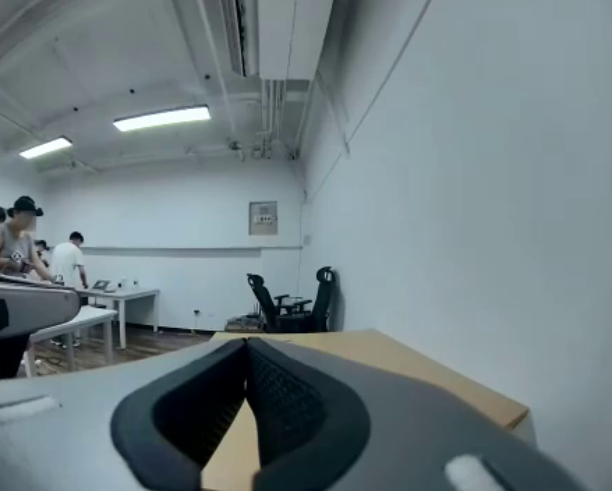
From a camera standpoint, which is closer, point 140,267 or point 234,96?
point 234,96

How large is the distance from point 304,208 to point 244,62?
7.168 feet

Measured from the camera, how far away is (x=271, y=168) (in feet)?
10.85

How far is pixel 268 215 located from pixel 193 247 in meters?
1.31

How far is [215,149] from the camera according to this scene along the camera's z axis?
295.7 centimetres

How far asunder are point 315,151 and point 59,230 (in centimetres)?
515.1

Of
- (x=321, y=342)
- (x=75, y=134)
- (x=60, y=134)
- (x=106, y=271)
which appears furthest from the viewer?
(x=106, y=271)

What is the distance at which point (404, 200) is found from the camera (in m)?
1.05

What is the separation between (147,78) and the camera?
1.54m

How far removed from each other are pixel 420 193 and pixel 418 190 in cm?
1.5

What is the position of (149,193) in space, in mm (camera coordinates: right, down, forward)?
(-2627, -911, 2879)

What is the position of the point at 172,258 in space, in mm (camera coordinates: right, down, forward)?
(-2140, 236, 2940)

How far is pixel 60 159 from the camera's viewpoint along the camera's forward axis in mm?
2084

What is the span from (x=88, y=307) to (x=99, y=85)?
2614 mm

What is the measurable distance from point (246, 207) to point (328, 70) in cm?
218.3

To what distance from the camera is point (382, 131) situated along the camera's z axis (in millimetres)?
1159

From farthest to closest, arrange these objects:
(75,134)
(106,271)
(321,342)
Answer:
(106,271) → (75,134) → (321,342)

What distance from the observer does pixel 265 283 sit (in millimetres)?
3142

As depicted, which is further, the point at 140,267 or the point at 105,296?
the point at 140,267

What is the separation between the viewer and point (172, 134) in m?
2.53

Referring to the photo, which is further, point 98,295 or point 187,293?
point 187,293

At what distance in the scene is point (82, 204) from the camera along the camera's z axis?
2560 millimetres

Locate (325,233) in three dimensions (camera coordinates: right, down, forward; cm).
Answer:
(22.1, -13.2, 240.7)
